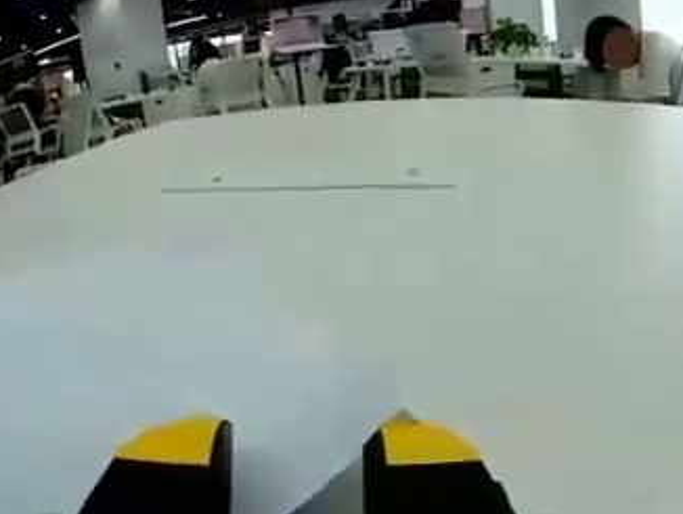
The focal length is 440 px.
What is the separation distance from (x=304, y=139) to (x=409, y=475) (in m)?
0.567

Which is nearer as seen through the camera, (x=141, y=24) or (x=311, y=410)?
(x=311, y=410)

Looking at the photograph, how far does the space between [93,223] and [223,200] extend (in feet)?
0.430

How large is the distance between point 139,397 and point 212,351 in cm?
4.1

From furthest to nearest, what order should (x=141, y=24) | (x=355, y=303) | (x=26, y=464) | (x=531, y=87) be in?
(x=141, y=24) > (x=531, y=87) > (x=355, y=303) > (x=26, y=464)

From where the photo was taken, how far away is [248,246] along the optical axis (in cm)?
29.6

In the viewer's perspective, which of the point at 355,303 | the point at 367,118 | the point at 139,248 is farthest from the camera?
the point at 367,118

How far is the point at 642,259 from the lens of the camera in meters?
0.224

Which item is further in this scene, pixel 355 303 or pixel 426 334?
pixel 355 303

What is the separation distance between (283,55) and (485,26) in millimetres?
3280

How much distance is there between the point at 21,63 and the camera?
11.732 ft

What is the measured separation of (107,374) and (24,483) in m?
0.071

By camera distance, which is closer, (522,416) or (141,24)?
(522,416)

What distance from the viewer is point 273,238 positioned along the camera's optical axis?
11.96 inches

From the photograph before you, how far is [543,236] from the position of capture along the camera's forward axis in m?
0.267

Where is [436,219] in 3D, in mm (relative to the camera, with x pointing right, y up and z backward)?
(68, 26, -309)

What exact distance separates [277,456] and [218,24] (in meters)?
5.642

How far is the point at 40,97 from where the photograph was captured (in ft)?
10.919

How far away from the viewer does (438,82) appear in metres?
2.306

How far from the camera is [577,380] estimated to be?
5.98 inches

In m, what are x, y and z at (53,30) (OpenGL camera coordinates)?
(-3.639, 2.871, -4.202)

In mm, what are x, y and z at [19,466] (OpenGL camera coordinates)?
(-121, -86, -124)

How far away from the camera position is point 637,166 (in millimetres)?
378
